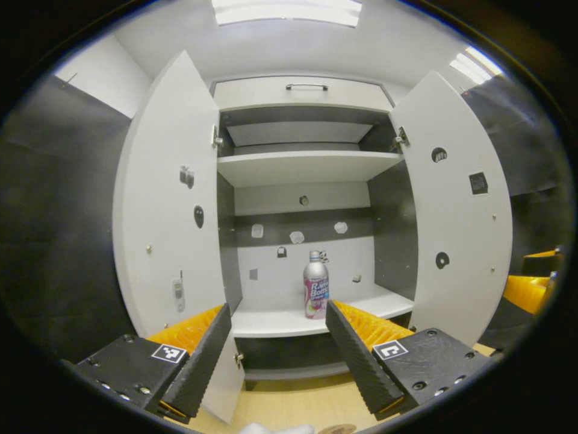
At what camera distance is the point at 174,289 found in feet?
0.575

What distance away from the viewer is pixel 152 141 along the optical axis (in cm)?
15.0

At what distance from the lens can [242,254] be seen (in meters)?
0.614

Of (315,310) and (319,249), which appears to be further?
(319,249)

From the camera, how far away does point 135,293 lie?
109mm

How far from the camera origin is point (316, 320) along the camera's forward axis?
40.3 cm

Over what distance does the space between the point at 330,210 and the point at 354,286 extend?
326 millimetres

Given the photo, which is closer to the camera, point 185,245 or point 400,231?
point 185,245

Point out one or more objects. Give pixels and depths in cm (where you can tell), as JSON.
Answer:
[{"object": "small round brown coaster", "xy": [337, 429]}, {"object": "white two-door cabinet", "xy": [310, 169], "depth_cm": 51.0}, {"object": "pink printed label", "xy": [316, 292], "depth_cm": 41.7}]

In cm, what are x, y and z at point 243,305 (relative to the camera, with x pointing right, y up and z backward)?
(-13.9, -31.4, -53.2)

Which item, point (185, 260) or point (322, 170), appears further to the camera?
point (322, 170)

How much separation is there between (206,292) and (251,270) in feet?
1.167

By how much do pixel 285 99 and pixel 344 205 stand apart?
17.32 inches

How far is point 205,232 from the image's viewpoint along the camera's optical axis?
296 mm

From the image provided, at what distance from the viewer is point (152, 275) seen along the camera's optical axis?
141mm

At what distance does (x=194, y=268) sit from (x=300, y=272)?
1.443 feet

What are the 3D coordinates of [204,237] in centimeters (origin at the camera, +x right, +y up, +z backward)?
(-13.7, -3.7, -28.8)

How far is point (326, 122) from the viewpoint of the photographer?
0.496 meters
